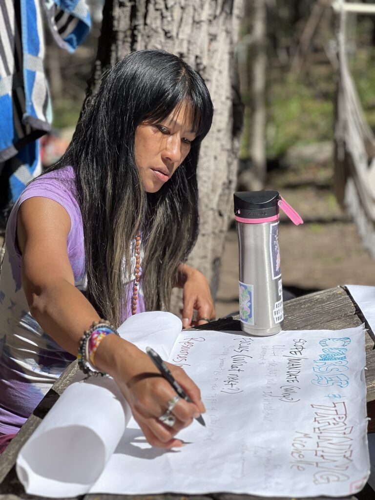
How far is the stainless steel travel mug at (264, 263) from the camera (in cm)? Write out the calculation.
Edges: (265, 190), (273, 335)
True size ≈ 34.4 cm
Size in pixels = sqrt((273 - 265)^2 + (335 - 190)^2) = 145 px
Focal length ≈ 600 px
Depth = focal length * true size / size in pixels = 600 * 34.4 / 145 = 142.3 cm
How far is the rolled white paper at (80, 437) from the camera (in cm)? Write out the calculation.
Edges: (111, 379), (27, 493)
True size ≈ 23.3 cm
Size in pixels = sqrt((111 - 27)^2 + (493 - 379)^2) = 142 px
Depth = focal length * true size / size in pixels = 600 * 23.3 / 142 = 98.5 cm
